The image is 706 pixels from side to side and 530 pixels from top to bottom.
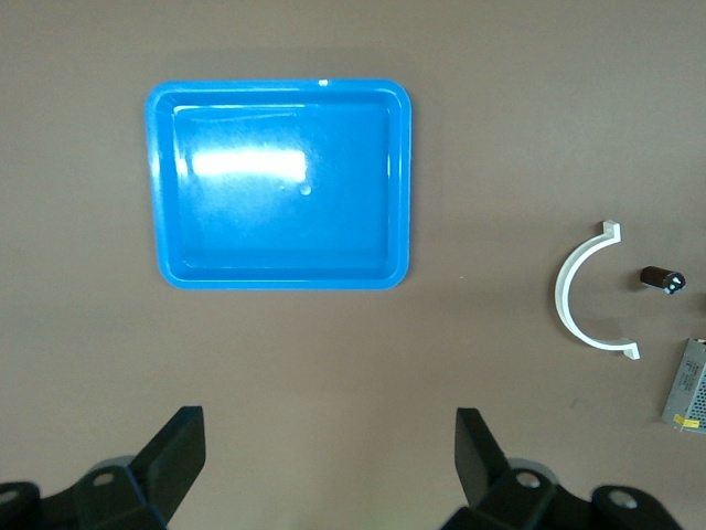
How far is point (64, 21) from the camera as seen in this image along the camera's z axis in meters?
0.54

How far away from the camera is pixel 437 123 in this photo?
1.827 ft

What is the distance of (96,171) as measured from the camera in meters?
0.57

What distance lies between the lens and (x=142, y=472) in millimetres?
114

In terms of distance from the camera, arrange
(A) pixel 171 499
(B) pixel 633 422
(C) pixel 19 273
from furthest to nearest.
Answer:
1. (B) pixel 633 422
2. (C) pixel 19 273
3. (A) pixel 171 499

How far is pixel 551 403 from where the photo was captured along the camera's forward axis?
630 millimetres

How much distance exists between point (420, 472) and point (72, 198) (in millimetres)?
638

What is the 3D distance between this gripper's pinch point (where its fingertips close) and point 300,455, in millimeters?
536

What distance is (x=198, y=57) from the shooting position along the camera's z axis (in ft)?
1.78

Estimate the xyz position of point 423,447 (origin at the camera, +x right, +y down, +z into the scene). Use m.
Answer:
(0.101, 0.269, 0.644)

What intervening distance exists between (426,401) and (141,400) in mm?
422

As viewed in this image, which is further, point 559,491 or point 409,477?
point 409,477

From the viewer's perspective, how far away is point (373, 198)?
57.6 cm

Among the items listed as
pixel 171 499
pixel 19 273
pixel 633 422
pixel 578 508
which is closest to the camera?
pixel 578 508

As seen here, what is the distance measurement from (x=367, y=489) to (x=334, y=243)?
38.6 cm

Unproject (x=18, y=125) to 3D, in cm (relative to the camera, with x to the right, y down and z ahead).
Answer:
(-44.6, -19.0, 55.9)

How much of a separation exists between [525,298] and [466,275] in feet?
0.30

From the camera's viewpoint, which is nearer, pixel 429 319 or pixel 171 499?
pixel 171 499

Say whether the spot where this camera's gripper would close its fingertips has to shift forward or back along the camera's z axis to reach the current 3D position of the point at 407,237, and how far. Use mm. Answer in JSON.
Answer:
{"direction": "forward", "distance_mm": 396}

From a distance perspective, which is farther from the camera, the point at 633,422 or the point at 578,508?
the point at 633,422

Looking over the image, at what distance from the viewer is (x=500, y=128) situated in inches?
21.95

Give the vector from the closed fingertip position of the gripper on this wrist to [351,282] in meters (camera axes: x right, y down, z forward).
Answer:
(0.003, -0.046, 0.406)

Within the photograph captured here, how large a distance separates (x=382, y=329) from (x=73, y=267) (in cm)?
44.3

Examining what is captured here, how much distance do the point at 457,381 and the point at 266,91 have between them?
47.3 cm

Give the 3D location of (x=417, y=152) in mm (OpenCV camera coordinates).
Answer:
(81, -154, 564)

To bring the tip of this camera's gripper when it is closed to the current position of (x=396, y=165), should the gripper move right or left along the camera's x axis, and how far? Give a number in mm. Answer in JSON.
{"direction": "right", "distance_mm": 62}

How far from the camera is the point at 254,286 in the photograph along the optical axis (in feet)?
1.87
